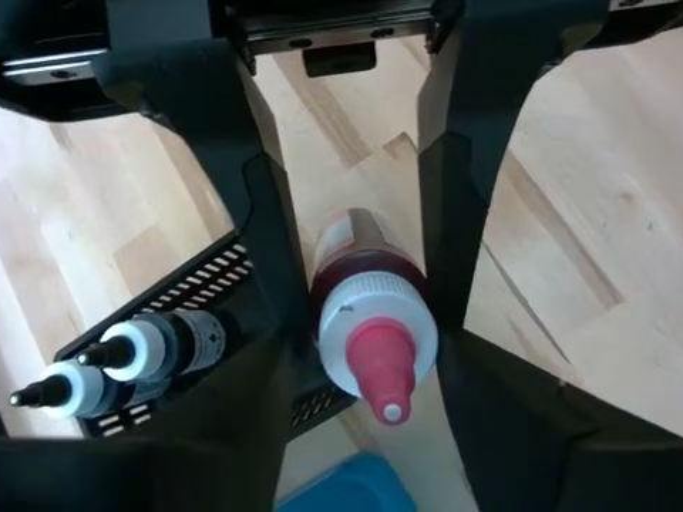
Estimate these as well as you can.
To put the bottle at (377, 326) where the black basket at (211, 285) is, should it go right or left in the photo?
Left.
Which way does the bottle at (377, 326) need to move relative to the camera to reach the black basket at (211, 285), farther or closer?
Farther.
